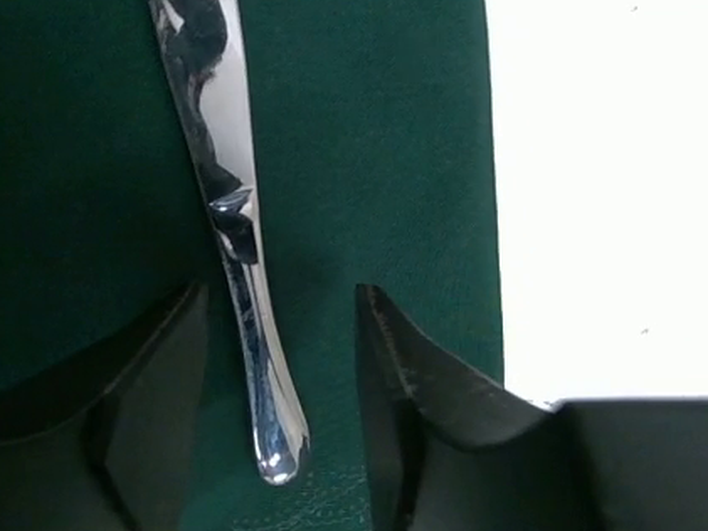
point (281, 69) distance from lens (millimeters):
130
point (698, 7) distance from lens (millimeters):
226
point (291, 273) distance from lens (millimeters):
156
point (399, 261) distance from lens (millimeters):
172
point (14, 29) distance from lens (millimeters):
98
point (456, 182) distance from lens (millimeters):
171
